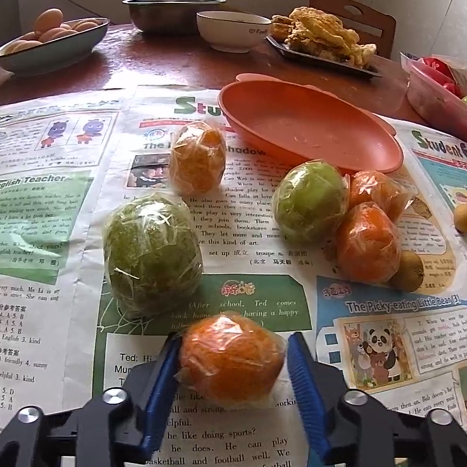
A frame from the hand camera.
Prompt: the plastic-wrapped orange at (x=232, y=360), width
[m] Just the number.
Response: 0.037

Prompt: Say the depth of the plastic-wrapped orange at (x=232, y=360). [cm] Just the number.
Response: 9.5

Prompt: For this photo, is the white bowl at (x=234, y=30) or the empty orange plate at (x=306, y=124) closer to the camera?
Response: empty orange plate

